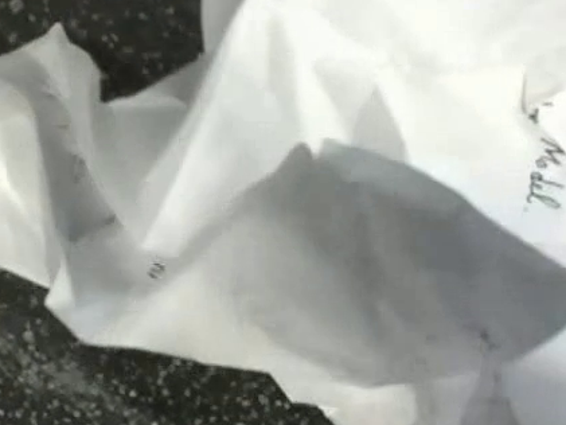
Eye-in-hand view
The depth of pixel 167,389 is 25.3 cm.
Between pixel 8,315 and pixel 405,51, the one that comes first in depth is pixel 405,51.
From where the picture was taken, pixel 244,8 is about 20.0 cm away.
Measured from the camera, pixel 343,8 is 20.5 cm away.
